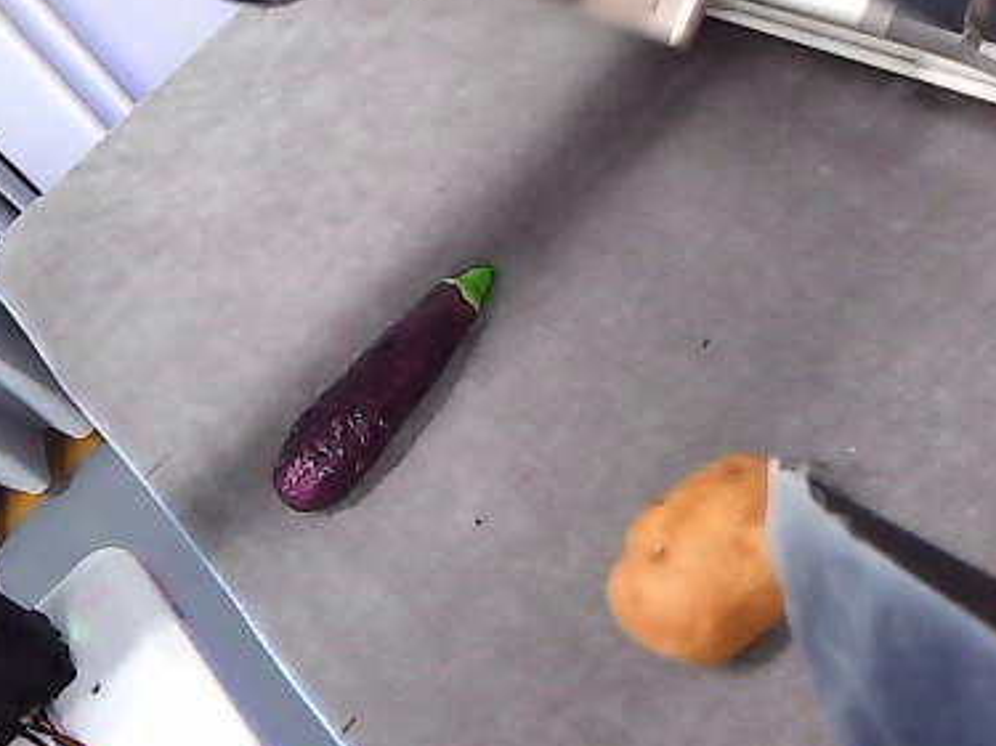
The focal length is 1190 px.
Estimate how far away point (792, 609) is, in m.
0.128
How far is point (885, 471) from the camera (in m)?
0.504
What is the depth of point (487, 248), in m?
0.689
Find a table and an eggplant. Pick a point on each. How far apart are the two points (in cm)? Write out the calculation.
Table: at (660, 264), depth ≈ 62.5 cm
Eggplant: at (381, 396), depth ≈ 62.3 cm
Difference in the image plane ≈ 16.1 cm
Depth difference = 62.5 − 62.3 = 0.2 cm
Distance = √(difference in the image plane² + depth difference²) = √(16.1² + 0.2²) = 16.1 cm
